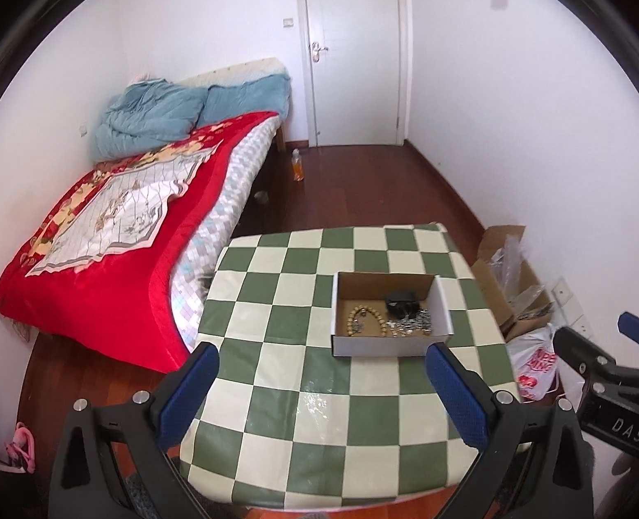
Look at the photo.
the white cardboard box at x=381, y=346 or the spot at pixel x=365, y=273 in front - The white cardboard box at x=381, y=346
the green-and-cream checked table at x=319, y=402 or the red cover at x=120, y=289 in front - The green-and-cream checked table
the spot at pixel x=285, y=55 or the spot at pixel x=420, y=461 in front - The spot at pixel x=420, y=461
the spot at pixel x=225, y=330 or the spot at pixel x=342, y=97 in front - The spot at pixel x=225, y=330
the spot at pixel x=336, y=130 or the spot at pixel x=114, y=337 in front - The spot at pixel x=114, y=337
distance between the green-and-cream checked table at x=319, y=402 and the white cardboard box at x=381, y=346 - 12.3 cm
